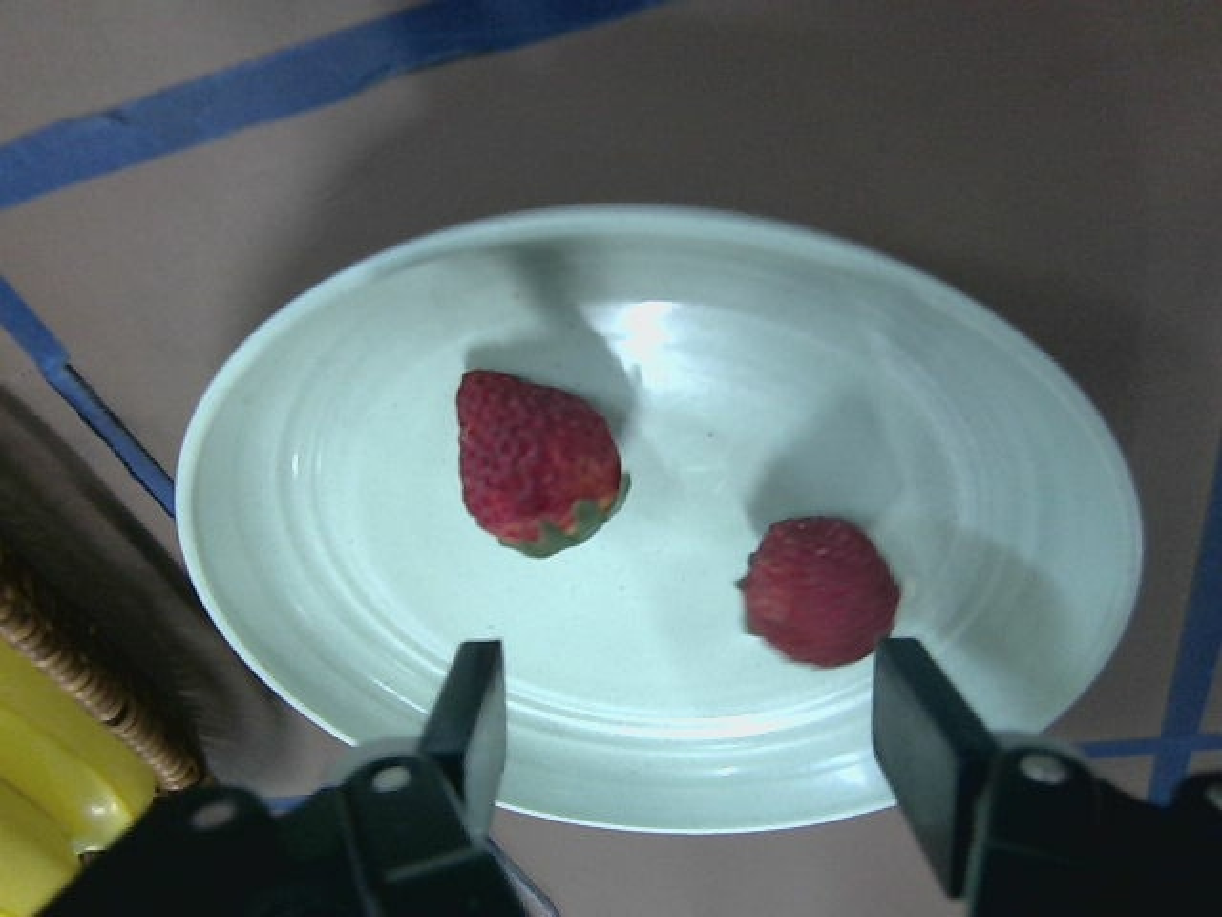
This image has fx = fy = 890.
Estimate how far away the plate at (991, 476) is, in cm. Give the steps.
Real size ≈ 18.4 cm
Edge pixels: (177, 500), (1141, 539)
Apparent size = √((1141 - 177)² + (539 - 500)²) = 965 px
Distance = focal length · real size / apparent size = 890 · 18.4 / 965 = 17.0 cm
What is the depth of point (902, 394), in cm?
16.2
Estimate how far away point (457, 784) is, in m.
0.12
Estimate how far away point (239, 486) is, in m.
0.18
